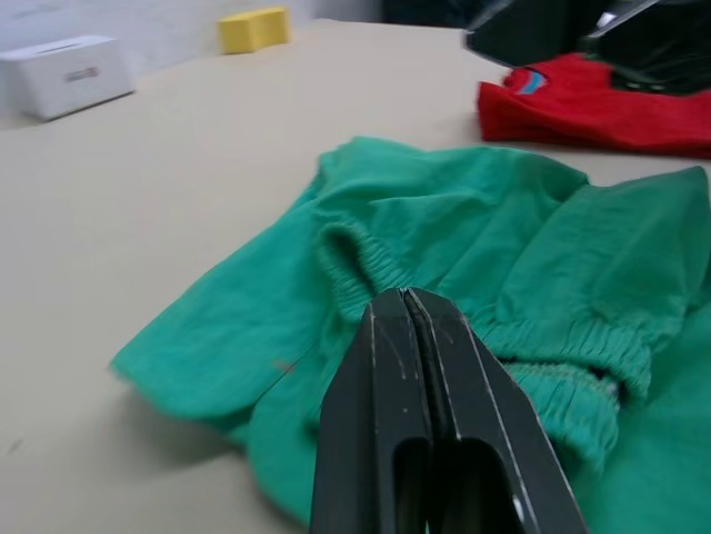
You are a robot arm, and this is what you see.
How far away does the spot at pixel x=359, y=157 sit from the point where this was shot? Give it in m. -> 0.230
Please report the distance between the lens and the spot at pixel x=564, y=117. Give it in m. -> 0.338
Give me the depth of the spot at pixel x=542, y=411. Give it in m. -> 0.104
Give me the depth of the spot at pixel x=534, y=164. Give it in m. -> 0.213
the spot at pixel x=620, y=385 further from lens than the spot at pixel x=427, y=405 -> Yep.
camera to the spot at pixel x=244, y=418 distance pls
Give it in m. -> 0.144
